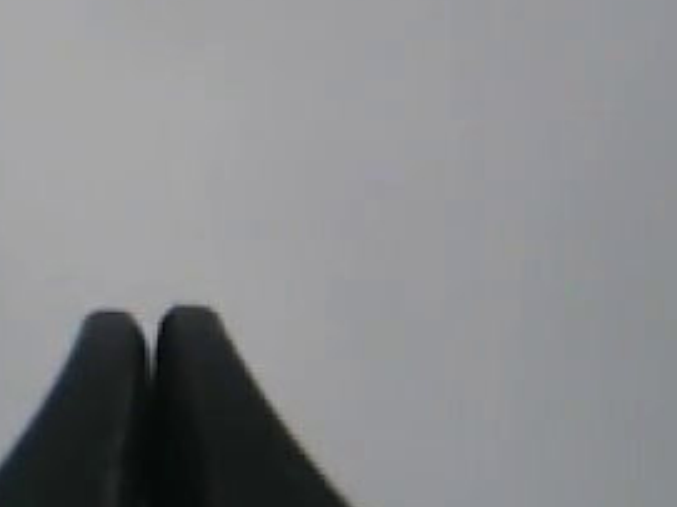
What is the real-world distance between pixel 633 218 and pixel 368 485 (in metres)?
0.204

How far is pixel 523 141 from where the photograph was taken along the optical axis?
681mm

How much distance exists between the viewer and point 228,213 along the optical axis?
0.690 metres

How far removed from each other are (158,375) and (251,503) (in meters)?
0.024

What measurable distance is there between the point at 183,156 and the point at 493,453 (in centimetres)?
23.1

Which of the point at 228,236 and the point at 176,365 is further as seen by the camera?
the point at 228,236

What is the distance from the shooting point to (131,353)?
10.6cm

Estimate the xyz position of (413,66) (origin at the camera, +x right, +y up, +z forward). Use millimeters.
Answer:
(41, 101, 674)

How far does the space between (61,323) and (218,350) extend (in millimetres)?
617

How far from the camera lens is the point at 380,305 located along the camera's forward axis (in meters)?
0.698

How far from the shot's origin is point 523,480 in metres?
0.713

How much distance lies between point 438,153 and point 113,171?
0.180m

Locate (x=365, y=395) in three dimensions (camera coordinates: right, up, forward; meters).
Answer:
(0.014, -0.077, 0.707)

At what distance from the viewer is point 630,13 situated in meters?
0.669

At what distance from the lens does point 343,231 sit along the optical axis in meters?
0.691

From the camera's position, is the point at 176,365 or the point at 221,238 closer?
the point at 176,365

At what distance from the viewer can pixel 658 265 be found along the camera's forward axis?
27.24 inches

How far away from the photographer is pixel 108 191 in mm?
689

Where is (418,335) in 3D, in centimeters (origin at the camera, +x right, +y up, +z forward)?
(4.2, -4.4, 70.0)

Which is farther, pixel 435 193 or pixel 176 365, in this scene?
pixel 435 193
